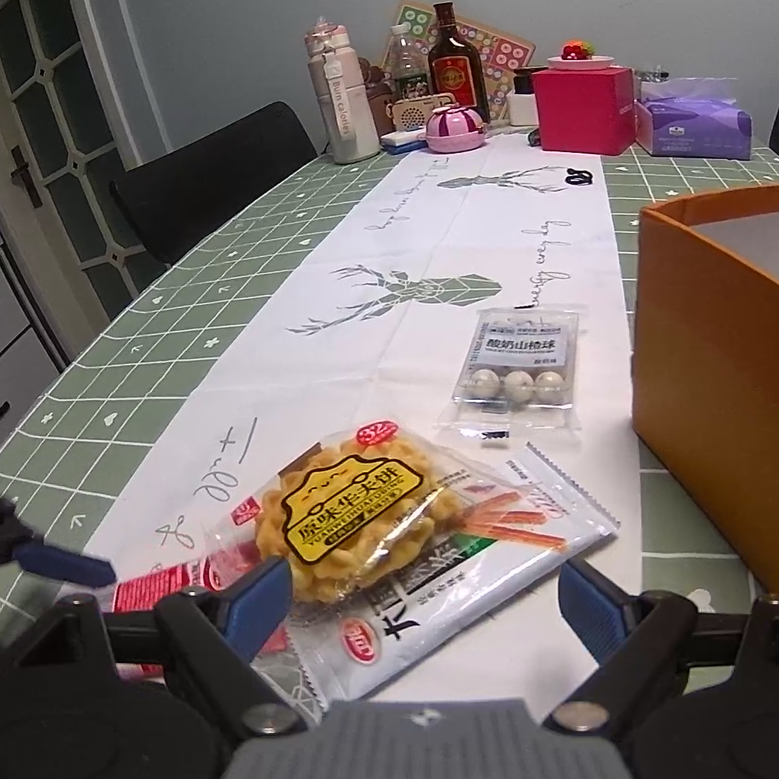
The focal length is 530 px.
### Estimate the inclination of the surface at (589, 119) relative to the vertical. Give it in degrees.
About 0 deg.

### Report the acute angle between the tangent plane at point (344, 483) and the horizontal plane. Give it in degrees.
About 11 deg.

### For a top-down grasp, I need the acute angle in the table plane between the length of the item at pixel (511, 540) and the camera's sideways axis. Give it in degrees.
About 27 deg.

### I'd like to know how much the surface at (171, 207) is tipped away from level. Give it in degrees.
About 65 deg.

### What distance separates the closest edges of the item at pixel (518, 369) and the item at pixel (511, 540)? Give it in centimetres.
About 1.9 cm.

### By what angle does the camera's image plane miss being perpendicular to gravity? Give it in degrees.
About 53 deg.

